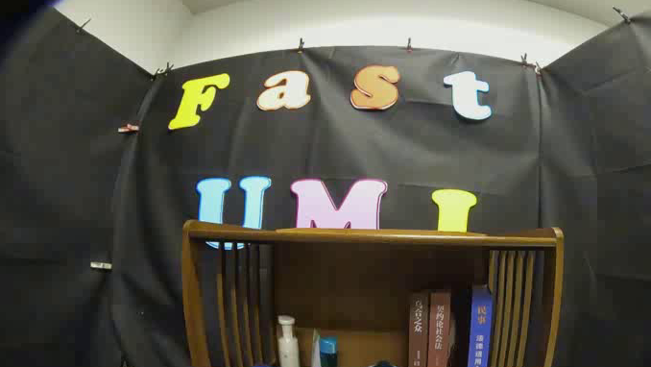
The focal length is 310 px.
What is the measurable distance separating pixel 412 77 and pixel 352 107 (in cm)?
27.9

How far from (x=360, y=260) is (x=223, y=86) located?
107.9 centimetres

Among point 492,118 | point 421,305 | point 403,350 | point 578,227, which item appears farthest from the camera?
point 492,118

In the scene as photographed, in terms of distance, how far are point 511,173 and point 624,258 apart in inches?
20.88

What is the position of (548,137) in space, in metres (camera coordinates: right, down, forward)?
(0.822, -0.251, 0.981)

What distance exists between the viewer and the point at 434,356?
0.466 m

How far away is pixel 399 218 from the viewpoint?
100.6 centimetres

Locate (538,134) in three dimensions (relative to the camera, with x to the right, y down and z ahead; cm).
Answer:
(79.1, -26.2, 101.0)

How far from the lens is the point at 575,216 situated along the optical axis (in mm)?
802

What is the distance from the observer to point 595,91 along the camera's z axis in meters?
0.768

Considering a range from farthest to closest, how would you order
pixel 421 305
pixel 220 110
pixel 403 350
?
pixel 220 110
pixel 403 350
pixel 421 305

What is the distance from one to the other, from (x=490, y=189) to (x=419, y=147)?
0.992 feet

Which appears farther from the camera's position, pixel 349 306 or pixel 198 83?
pixel 198 83

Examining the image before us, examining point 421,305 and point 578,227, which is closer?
point 421,305

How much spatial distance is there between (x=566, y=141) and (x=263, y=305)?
3.838 ft

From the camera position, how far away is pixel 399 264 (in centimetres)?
67.5

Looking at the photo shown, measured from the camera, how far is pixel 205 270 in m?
1.047

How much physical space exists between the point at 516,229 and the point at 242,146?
1061 mm

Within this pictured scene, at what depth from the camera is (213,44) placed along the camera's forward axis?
1.453 metres

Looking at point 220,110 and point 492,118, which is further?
point 220,110

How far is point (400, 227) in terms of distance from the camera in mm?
996

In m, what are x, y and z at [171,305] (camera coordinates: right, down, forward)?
(-0.672, 0.513, 1.098)

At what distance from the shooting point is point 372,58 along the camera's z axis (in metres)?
1.227
